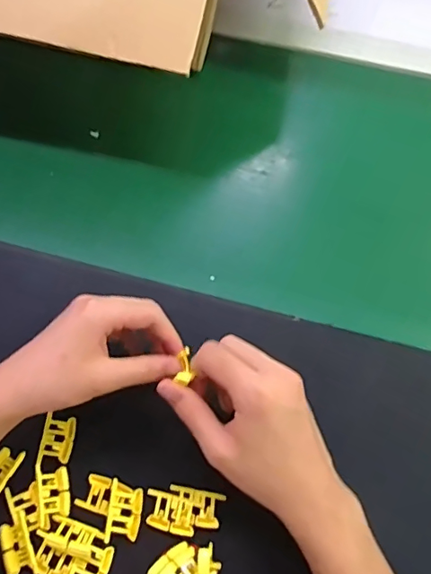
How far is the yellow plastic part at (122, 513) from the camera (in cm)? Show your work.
Endpoints: (138, 488), (130, 541)
Actual size: about 4.2 cm
Apparent size = sqrt((138 - 130)^2 + (541 - 488)^2) = 54 px
Focal length: about 510 px
Depth = focal length * actual size / apparent size = 510 * 4.2 / 54 = 39.7 cm
